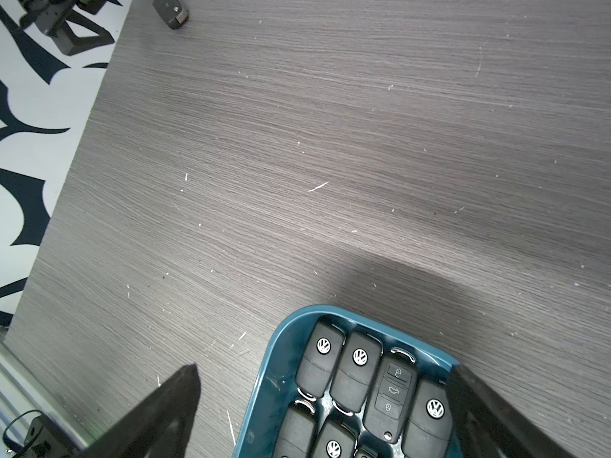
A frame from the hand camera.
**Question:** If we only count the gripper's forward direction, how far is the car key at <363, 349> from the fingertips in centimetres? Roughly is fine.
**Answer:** 9 cm

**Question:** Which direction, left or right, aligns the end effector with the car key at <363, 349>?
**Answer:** Right

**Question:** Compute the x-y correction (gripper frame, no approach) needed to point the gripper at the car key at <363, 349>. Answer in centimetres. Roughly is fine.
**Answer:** Right 3 cm / down 9 cm

